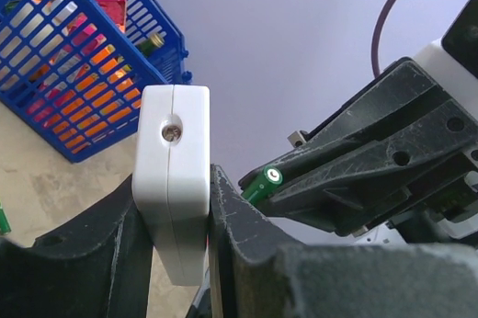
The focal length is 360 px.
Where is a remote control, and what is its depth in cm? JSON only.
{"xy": [170, 157], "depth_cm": 9.2}
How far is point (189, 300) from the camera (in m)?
0.596
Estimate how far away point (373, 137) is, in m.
0.199
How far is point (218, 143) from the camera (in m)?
0.828
